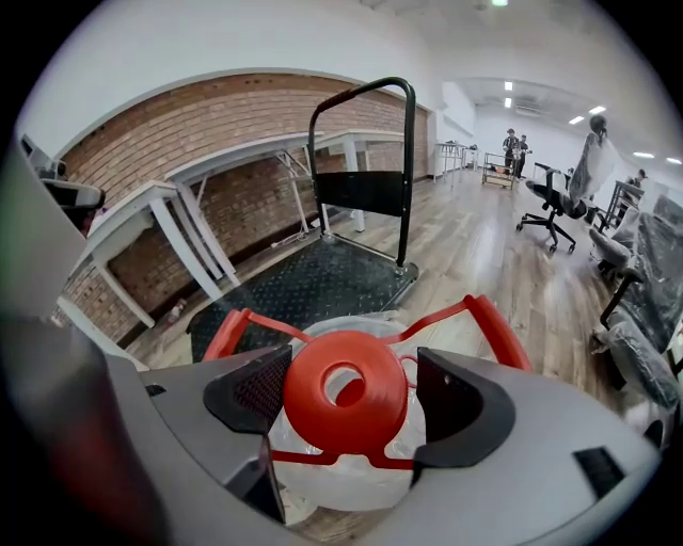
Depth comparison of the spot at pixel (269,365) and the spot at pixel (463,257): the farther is the spot at pixel (463,257).
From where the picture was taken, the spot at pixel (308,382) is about 2.6in away.
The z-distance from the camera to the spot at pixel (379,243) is 44.4in.
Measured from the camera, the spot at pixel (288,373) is 2.8in away.
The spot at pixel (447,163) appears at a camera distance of 121.7in.
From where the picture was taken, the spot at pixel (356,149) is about 48.2in away.
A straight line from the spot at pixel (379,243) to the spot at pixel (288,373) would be 43.8in long.
